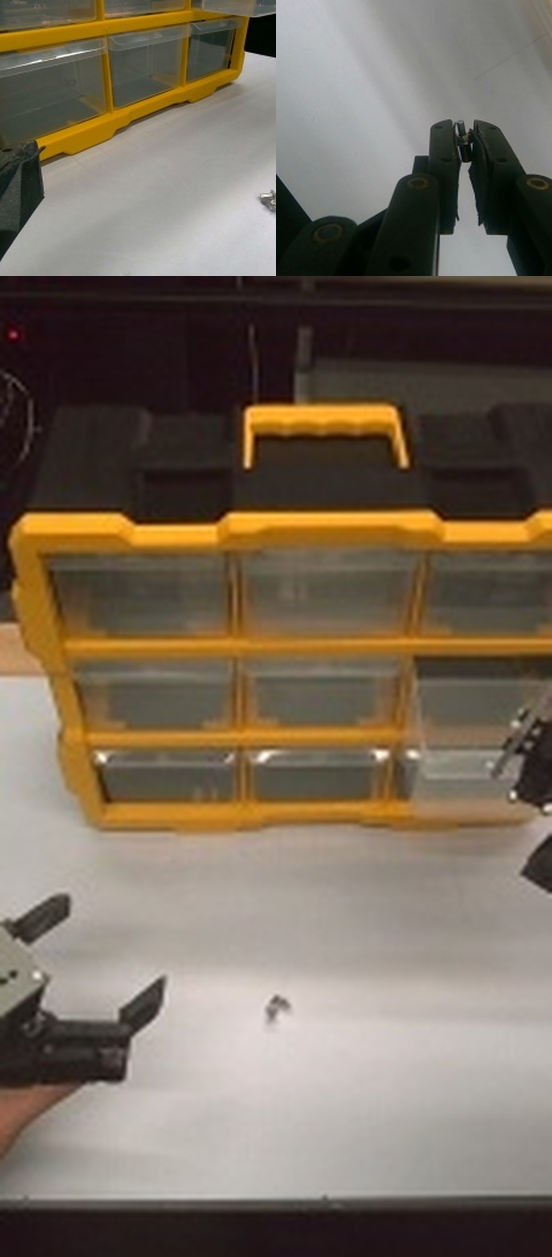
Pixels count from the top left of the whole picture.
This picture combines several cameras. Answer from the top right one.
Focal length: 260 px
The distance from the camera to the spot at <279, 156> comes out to 26.6 centimetres.
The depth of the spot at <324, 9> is 24.4 centimetres.
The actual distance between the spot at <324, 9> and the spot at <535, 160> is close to 24.8 centimetres.
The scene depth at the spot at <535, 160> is 25.6 centimetres.
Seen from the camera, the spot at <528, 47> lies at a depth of 24.1 centimetres.
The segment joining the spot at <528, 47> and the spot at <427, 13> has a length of 10.1 centimetres.
